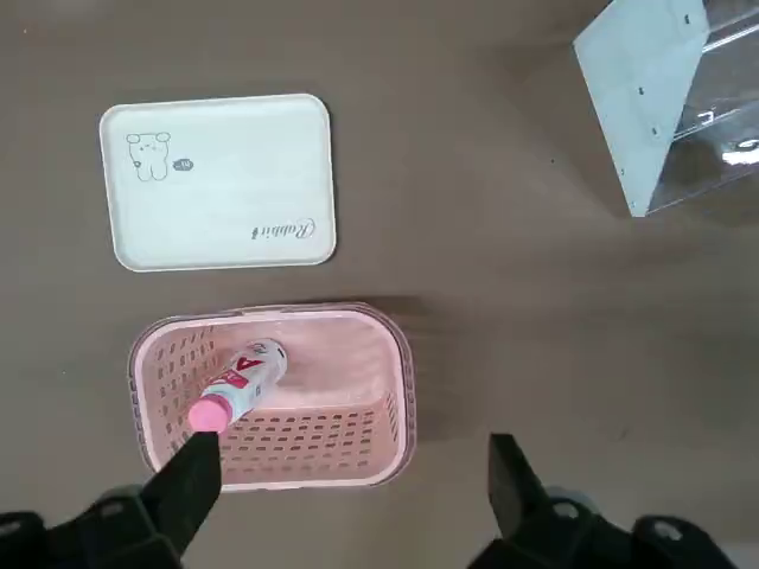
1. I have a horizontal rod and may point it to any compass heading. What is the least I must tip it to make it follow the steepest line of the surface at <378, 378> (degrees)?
5
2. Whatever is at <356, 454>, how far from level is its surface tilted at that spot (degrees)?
85
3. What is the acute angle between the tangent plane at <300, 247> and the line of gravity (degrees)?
89
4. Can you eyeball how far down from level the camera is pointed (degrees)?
82
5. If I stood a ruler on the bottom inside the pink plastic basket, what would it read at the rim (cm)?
17
